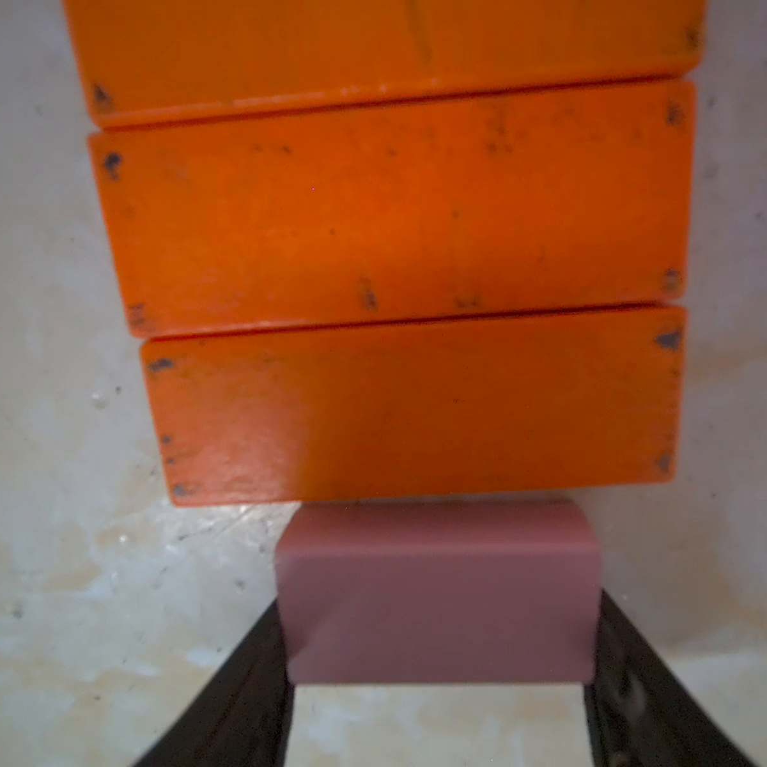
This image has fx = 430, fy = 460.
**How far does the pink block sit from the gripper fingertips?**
21 mm

